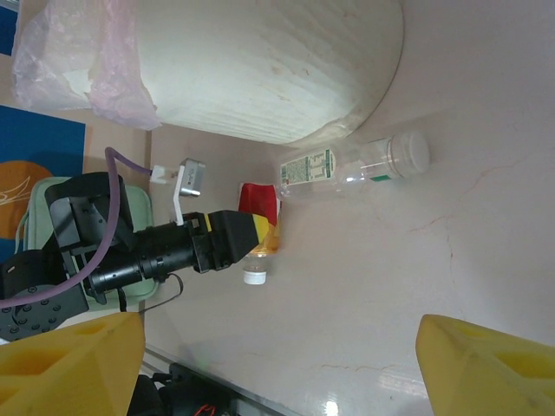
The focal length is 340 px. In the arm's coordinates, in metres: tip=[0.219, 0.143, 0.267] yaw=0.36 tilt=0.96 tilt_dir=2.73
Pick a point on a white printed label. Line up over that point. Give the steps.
White printed label: at (316, 166)
Going straight down, the gripper lands at: (510, 283)
Error right in the image ≈ -0.148 m
Error up in the image ≈ 0.112 m
Image right, in the arm's axes = (cos(yaw), sin(yaw)) = (cos(0.36), sin(0.36)) = (0.936, 0.352)
Image up, in the arm's axes = (-sin(yaw), cos(yaw)) = (-0.352, 0.936)
Move = error right × image right + error up × image up = -0.148 × (0.936, 0.352) + 0.112 × (-0.352, 0.936) = (-0.178, 0.053) m
Target = tip + move = (0.219, 0.143) + (-0.178, 0.053) = (0.041, 0.196) m
Length of the move = √((-0.178)² + 0.053²) = 0.186 m
Lined up to begin with (within 0.02 m)? 0.186 ≥ 0.02, so no
